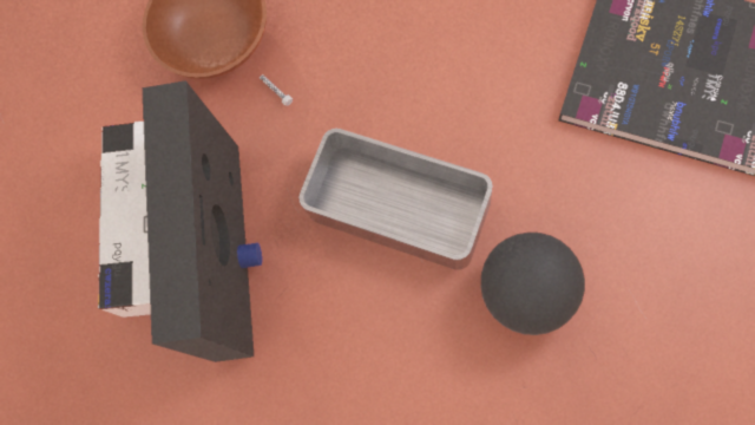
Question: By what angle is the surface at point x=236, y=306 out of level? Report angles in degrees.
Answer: roughly 90°

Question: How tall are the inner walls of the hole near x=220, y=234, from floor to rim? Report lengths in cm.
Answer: roughly 0.7 centimeters

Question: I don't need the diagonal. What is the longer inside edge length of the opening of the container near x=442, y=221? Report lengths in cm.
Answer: roughly 11.8 centimeters

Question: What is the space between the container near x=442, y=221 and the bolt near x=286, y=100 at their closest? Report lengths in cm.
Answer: roughly 5.1 centimeters

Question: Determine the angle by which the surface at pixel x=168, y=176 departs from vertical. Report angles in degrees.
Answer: roughly 90°

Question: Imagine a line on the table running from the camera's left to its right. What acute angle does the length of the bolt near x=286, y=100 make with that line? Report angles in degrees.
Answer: roughly 45°

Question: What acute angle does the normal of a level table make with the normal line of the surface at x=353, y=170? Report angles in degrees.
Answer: roughly 0°

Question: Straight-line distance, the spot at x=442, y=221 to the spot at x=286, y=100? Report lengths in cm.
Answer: roughly 15.1 centimeters

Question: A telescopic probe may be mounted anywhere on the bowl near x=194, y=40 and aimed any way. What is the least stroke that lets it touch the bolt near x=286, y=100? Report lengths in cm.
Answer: roughly 1.6 centimeters

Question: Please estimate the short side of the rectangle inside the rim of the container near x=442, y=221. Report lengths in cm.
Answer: roughly 5.7 centimeters

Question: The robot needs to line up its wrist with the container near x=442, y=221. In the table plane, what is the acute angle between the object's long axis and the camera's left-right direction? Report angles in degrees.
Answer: roughly 20°

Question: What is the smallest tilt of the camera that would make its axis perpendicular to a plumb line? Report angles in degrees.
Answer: roughly 73°

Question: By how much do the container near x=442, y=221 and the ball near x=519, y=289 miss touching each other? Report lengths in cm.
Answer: roughly 1.2 centimeters

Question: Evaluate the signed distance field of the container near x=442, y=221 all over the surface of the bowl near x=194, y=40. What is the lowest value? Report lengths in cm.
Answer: roughly 8.9 centimeters

